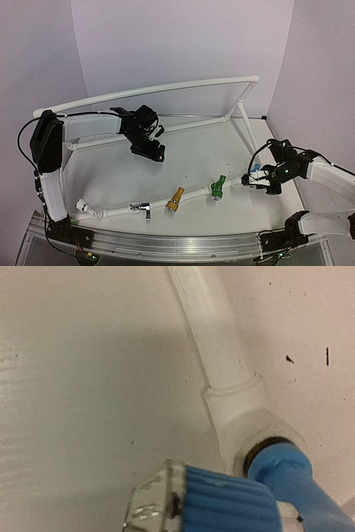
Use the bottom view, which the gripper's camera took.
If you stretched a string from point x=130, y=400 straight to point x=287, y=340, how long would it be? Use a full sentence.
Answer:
distance from point x=130, y=400 to point x=287, y=340 is roughly 0.117 m
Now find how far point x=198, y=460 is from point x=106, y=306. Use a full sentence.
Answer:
Taking depth into account, point x=106, y=306 and point x=198, y=460 are 0.102 m apart.
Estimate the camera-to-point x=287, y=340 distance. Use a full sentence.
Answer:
From the viewpoint of this photo, point x=287, y=340 is 0.201 m away.
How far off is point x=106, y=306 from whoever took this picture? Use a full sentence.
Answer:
Point x=106, y=306 is at a depth of 0.148 m.
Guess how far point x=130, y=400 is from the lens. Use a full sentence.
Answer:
Looking through the camera, point x=130, y=400 is about 0.158 m away.
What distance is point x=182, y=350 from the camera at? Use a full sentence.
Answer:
Relative to the camera, point x=182, y=350 sits at a depth of 0.168 m.
